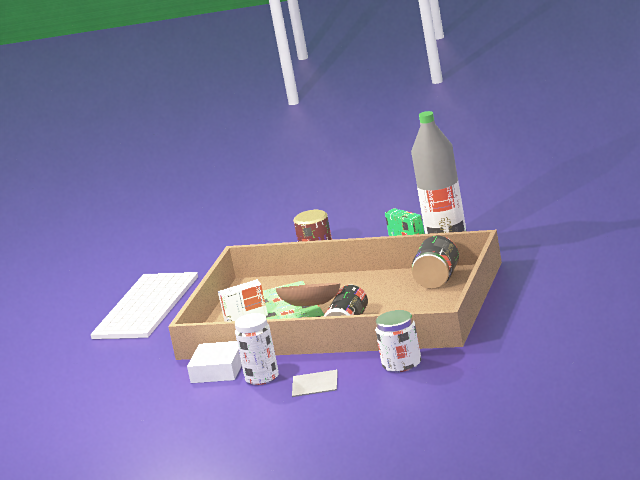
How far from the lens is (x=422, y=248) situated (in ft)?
15.794

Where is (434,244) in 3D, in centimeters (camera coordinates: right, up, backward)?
(23.6, -0.9, -481.4)

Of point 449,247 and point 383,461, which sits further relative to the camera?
point 449,247

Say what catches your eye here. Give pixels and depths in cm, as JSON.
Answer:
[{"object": "tile", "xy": [314, 383], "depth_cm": 449.5}, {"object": "jar", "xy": [256, 349], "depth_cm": 450.5}]

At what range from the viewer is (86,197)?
571.5 centimetres

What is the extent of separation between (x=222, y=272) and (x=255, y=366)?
1.647 feet

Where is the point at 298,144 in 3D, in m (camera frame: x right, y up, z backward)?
(-0.053, 0.238, -5.802)

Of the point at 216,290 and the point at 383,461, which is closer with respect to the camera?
the point at 383,461

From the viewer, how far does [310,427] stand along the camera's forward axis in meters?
4.329

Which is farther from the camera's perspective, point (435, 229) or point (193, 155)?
point (193, 155)

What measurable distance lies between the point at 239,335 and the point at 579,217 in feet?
3.033

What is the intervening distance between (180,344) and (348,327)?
0.359 meters

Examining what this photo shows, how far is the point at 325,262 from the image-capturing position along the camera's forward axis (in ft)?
16.358

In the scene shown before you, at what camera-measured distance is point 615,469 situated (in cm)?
397.5

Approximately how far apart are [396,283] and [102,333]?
624 mm

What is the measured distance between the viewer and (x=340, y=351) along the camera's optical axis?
461.3 centimetres

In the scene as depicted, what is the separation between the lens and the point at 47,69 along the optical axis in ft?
22.299

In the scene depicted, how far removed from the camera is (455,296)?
476.0cm
